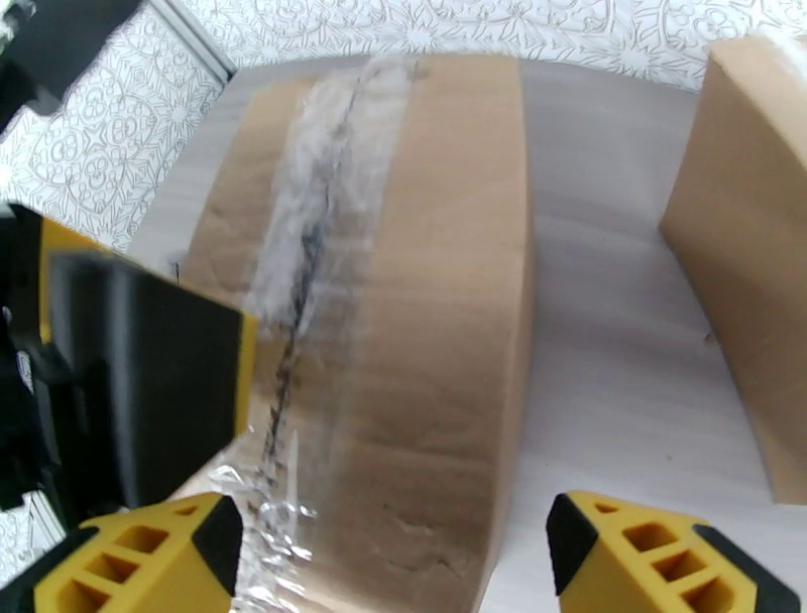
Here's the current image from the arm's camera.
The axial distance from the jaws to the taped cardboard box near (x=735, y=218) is 4.0 inches.
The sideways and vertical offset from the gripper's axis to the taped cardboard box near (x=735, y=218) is 6.7 inches to the right and 2.1 inches up.
